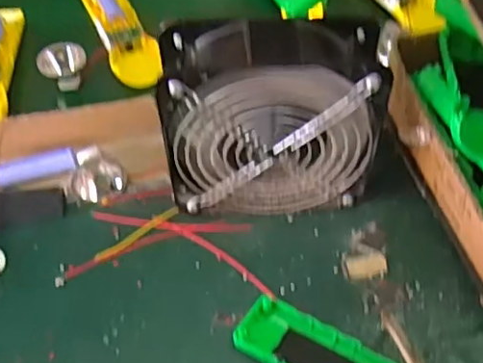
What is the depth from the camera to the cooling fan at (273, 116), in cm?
43.0
